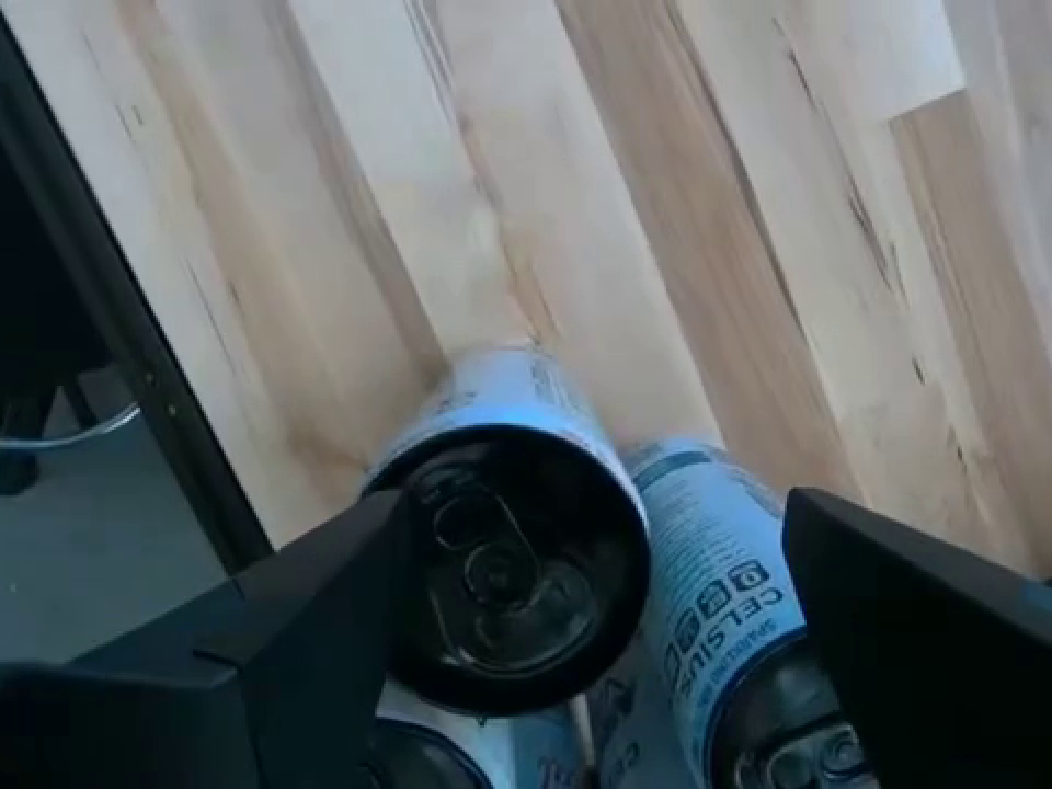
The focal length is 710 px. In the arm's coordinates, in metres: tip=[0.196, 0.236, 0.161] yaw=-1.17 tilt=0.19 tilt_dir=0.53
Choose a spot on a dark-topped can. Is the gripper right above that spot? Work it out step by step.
Dark-topped can: pixel (516, 546)
Spot straight below the gripper: (602, 489)
Error right in the image ≈ -0.014 m
Error up in the image ≈ -0.009 m
Image right, in the arm's axes = (cos(yaw), sin(yaw)) = (cos(-1.17), sin(-1.17)) = (0.390, -0.921)
Image up, in the arm's axes = (-sin(yaw), cos(yaw)) = (0.921, 0.390)
Move = error right * image right + error up * image up = -0.014 * (0.390, -0.921) + (-0.009) * (0.921, 0.390) = (-0.014, 0.009) m
Goal = tip + move = (0.196, 0.236) + (-0.014, 0.009) = (0.182, 0.245) m
Distance to move = sqrt((-0.014)^2 + 0.009^2) = 0.017 m
Lined up (within 0.02 m)? 0.017 < 0.02, so yes
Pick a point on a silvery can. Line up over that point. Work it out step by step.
Silvery can: pixel (715, 603)
Spot straight below the gripper: (602, 489)
Error right in the image ≈ 0.028 m
Error up in the image ≈ -0.036 m
Image right, in the arm's axes = (cos(yaw), sin(yaw)) = (cos(-1.17), sin(-1.17)) = (0.390, -0.921)
Image up, in the arm's axes = (-sin(yaw), cos(yaw)) = (0.921, 0.390)
Move = error right * image right + error up * image up = 0.028 * (0.390, -0.921) + (-0.036) * (0.921, 0.390) = (-0.022, -0.040) m
Goal = tip + move = (0.196, 0.236) + (-0.022, -0.040) = (0.174, 0.196) m
Distance to move = sqrt((-0.022)^2 + (-0.040)^2) = 0.046 m
Lined up already (within 0.02 m)? 0.046 >= 0.02, so no
